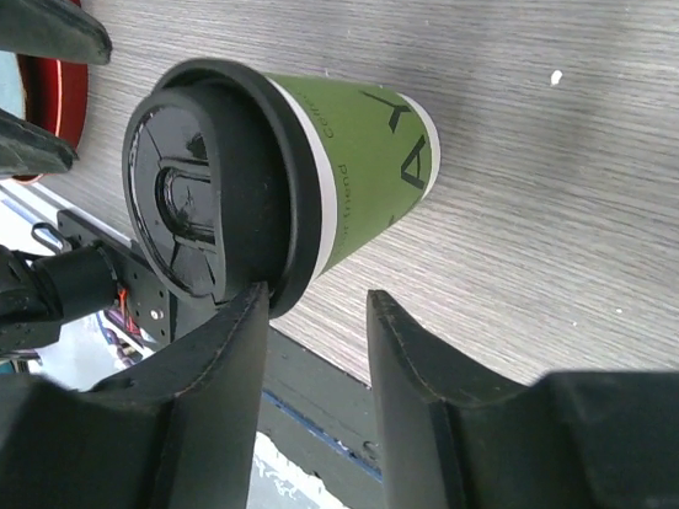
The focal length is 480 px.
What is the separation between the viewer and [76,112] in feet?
1.338

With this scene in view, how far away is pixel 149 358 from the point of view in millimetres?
90

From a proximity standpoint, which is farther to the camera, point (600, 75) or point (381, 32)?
point (381, 32)

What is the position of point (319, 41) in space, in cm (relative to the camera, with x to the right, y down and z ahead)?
(-1.1, -11.1, 24.7)

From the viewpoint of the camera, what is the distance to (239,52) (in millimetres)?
284

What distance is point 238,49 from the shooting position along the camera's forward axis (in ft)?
0.932

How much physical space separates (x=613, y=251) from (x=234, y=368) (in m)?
0.163

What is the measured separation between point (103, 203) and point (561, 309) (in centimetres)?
40.3

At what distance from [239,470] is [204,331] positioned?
3.1 cm

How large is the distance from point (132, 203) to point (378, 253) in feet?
0.447

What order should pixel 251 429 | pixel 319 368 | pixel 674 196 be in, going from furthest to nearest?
pixel 319 368 → pixel 674 196 → pixel 251 429

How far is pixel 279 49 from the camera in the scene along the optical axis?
26.5cm

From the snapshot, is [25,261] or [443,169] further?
[25,261]

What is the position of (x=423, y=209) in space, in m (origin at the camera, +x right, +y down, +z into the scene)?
(0.041, -0.022, 0.239)

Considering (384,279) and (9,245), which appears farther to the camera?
(9,245)

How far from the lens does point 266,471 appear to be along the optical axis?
393 millimetres

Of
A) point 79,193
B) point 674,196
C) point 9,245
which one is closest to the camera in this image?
point 674,196

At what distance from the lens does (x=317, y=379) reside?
1.063 feet

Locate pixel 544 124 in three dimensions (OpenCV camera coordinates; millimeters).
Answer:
(82, -52, 194)

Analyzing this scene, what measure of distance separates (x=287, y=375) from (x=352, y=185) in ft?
0.735

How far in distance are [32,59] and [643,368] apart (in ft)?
1.697

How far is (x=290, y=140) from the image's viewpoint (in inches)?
5.18

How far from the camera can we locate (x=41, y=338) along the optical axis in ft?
1.266
